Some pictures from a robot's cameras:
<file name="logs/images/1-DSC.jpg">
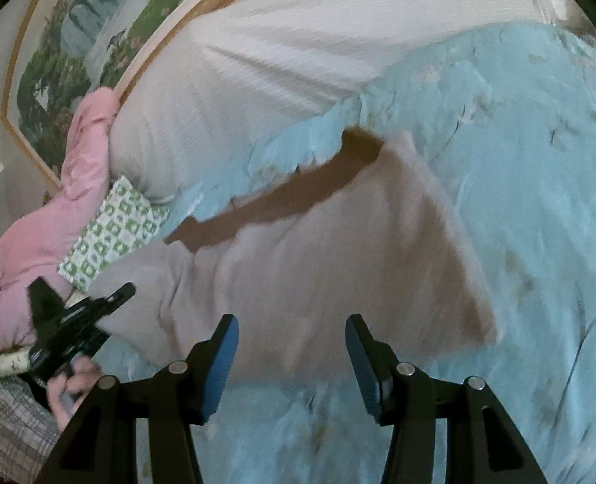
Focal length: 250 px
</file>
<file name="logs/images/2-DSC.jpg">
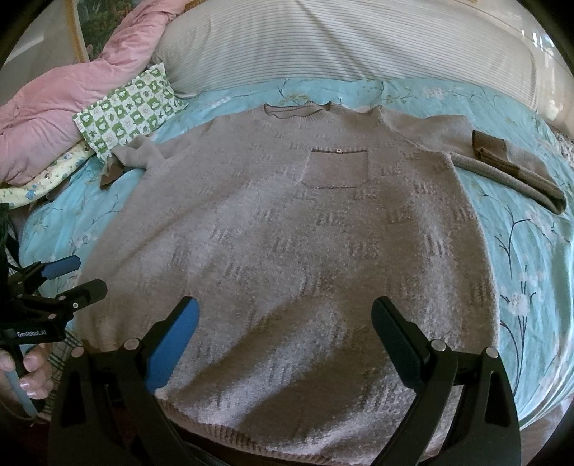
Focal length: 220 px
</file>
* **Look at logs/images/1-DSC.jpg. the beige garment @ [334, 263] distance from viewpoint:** 20.5 cm
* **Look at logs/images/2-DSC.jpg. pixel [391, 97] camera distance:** 36.1 cm
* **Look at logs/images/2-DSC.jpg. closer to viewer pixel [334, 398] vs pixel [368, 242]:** Pixel [334, 398]
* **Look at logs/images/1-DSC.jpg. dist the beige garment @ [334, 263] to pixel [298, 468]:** 16.2 cm
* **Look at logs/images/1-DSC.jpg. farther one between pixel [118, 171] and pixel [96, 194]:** Pixel [118, 171]
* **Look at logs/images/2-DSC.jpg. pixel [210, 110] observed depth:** 42.7 cm
